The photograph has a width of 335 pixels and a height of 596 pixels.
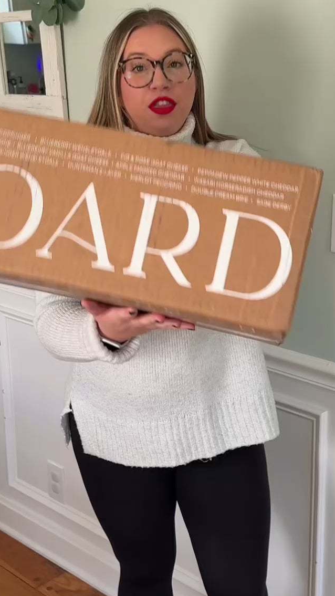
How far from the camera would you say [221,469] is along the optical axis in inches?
50.3

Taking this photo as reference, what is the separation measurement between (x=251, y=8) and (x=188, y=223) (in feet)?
2.37

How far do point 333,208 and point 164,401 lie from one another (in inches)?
18.2

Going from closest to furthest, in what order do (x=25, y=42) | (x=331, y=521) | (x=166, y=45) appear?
(x=166, y=45) < (x=331, y=521) < (x=25, y=42)

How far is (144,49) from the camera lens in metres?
1.16

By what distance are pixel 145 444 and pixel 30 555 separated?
1.15 meters

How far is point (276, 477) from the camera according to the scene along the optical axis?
162 cm

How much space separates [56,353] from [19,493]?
1241 millimetres

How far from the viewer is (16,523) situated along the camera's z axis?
91.3 inches

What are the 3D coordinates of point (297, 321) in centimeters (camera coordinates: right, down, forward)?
(25, 4, 151)

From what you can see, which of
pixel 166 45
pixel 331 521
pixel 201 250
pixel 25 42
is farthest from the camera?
pixel 25 42

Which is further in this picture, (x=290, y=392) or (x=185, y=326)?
(x=290, y=392)

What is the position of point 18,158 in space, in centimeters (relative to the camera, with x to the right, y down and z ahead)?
(-17, -16, 90)

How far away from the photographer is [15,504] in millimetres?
2317

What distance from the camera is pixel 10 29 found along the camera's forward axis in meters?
1.90

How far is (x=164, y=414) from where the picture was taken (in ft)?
4.09

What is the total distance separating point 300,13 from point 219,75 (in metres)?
0.22

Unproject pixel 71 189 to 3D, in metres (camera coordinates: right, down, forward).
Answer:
(-0.11, -0.12, 0.88)

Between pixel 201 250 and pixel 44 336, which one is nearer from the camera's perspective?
pixel 201 250

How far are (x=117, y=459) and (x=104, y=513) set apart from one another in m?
0.14

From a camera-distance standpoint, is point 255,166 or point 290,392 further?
point 290,392

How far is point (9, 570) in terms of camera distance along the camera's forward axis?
7.14 ft

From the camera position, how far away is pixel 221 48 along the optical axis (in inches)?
58.4
